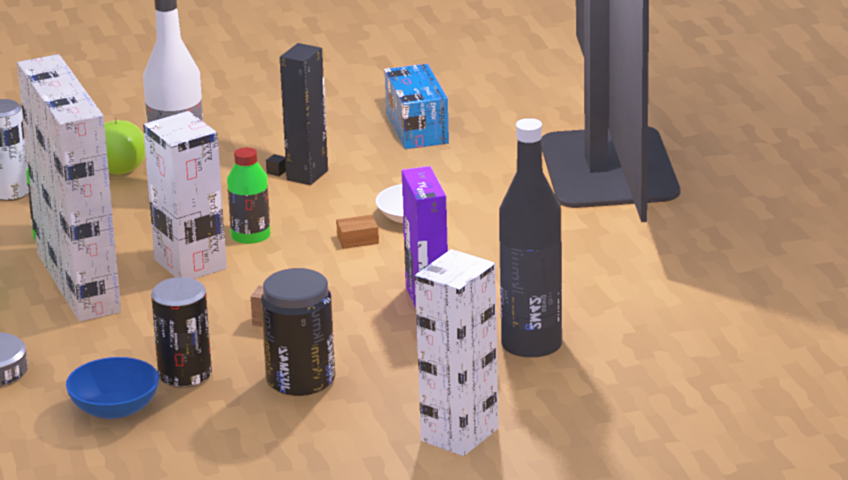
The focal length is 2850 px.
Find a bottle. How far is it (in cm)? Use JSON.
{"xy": [530, 254], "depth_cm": 344.3}
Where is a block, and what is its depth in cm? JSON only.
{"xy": [357, 231], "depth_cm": 376.5}
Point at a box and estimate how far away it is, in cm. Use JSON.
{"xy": [304, 113], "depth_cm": 388.4}
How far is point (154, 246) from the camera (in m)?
3.747
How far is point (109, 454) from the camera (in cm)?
334.5
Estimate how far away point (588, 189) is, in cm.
388.0
